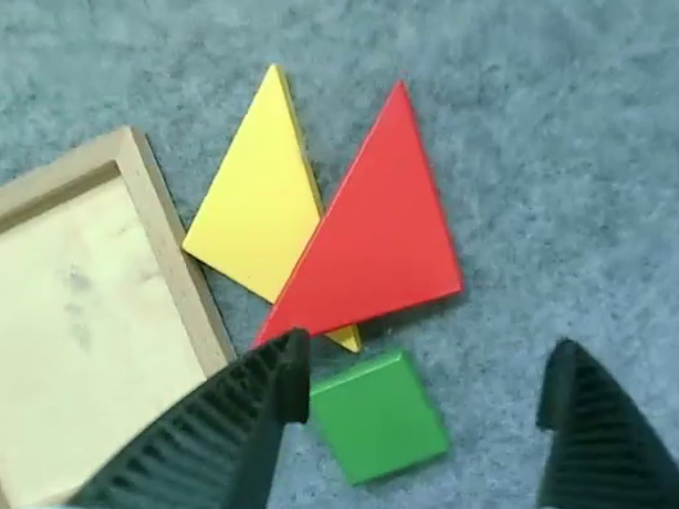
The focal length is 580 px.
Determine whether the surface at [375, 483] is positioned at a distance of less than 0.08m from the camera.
nope
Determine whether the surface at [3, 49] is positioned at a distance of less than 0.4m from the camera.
yep
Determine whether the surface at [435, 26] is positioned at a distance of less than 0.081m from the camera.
nope
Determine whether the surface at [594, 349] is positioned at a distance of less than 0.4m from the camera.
yep
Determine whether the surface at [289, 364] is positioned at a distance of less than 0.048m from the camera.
nope
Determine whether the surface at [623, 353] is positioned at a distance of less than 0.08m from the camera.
nope
